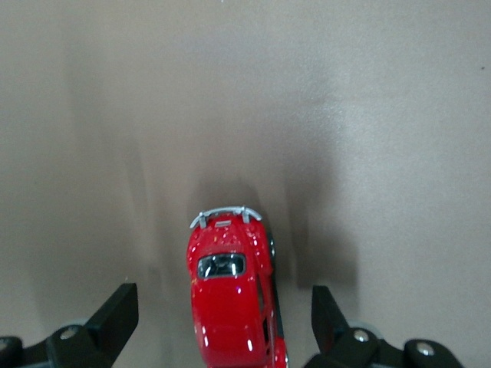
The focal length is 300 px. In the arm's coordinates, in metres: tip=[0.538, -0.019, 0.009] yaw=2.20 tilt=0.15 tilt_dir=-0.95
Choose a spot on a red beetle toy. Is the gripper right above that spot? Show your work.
Red beetle toy: at (231, 295)
Spot straight below the gripper: (227, 293)
Error right in the picture ≈ 0.007 m
Error up in the picture ≈ 0.012 m
Picture right, in the arm's axes = (cos(yaw), sin(yaw)) = (cos(2.20), sin(2.20)) = (-0.589, 0.808)
Picture up, in the arm's axes = (-sin(yaw), cos(yaw)) = (-0.808, -0.589)
Move = error right * picture right + error up * picture up = 0.007 * (-0.589, 0.808) + 0.012 * (-0.808, -0.589) = (-0.014, -0.001) m
New position = tip + move = (0.538, -0.019) + (-0.014, -0.001) = (0.524, -0.020) m
Length of the move = sqrt((-0.014)^2 + (-0.001)^2) = 0.014 m
Lined up (within 0.02 m)? 0.014 < 0.02, so yes
